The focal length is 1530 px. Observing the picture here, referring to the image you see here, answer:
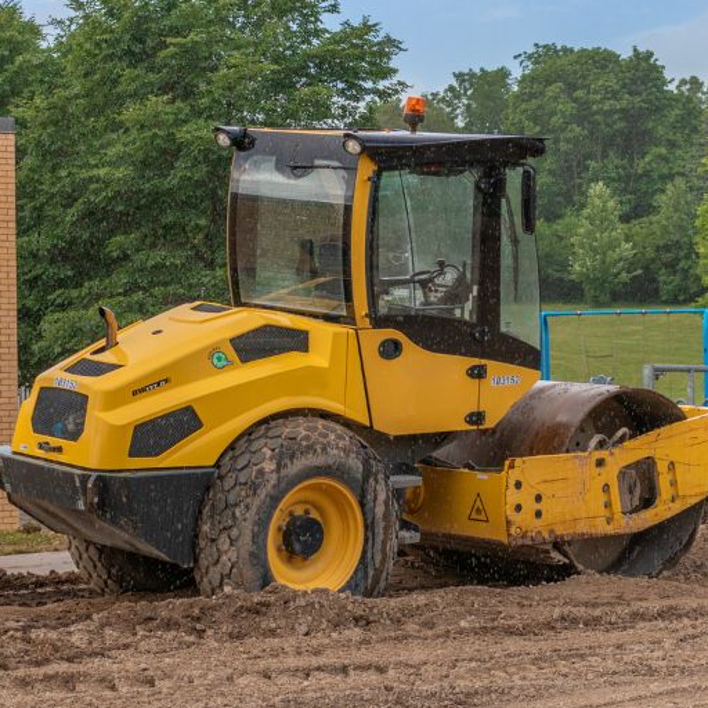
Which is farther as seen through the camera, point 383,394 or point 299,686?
point 383,394

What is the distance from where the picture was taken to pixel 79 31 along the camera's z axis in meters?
28.7

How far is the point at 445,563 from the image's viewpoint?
10.6m

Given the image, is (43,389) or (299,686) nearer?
(299,686)

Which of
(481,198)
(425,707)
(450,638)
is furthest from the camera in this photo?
(481,198)

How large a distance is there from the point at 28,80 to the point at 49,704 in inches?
1223

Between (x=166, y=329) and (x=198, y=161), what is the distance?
1646 centimetres

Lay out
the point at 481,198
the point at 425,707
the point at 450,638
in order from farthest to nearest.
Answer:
the point at 481,198
the point at 450,638
the point at 425,707

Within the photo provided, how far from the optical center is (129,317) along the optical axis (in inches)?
995

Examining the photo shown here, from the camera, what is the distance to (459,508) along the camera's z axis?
31.2ft

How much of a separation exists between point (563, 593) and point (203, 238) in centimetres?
1790

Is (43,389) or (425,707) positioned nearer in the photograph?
(425,707)

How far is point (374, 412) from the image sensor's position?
29.9ft

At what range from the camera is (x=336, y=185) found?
917cm

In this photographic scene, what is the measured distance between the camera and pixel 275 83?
1084 inches

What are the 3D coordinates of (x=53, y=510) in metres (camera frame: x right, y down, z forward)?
(-1.71, 0.89, 8.76)

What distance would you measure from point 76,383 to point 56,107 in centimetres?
2095

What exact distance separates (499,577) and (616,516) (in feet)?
3.40

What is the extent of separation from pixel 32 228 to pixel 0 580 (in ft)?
61.6

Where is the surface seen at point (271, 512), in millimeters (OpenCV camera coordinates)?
(-452, 868, 8472)

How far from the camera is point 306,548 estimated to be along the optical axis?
878 centimetres

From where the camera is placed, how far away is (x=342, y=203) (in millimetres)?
9094

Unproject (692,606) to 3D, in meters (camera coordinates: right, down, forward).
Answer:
(1.94, 1.45, 8.93)
